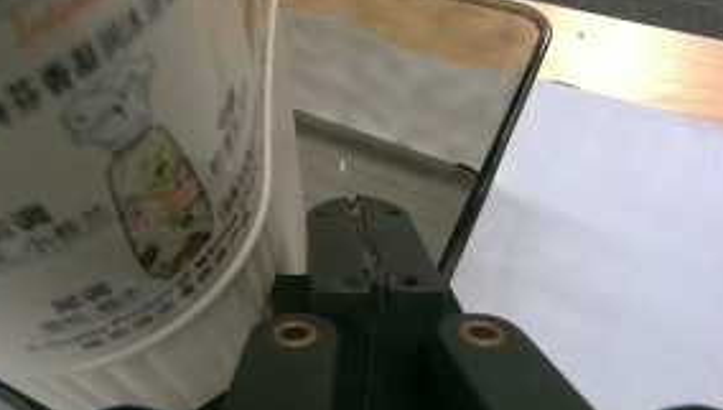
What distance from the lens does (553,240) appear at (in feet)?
0.686

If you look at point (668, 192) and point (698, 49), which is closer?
point (668, 192)

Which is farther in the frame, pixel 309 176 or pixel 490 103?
pixel 309 176

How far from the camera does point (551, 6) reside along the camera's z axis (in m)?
0.309

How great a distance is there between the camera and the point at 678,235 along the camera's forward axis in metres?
0.211

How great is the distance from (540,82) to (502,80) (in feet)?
0.247

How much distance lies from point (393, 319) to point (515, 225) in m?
0.141

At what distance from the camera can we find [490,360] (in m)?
0.067

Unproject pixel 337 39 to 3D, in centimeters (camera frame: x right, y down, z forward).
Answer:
(-0.9, -6.0, 20.2)

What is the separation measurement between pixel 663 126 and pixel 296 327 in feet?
0.718

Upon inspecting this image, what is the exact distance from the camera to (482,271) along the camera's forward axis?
0.202 meters

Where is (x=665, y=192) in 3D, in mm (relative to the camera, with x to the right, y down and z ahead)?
(115, -5, 222)

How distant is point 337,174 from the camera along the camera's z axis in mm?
224

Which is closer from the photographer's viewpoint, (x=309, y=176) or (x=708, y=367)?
(x=708, y=367)

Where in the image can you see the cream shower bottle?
(34, 146)

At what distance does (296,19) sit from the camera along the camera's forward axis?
0.665ft

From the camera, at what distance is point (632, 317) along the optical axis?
0.193 m
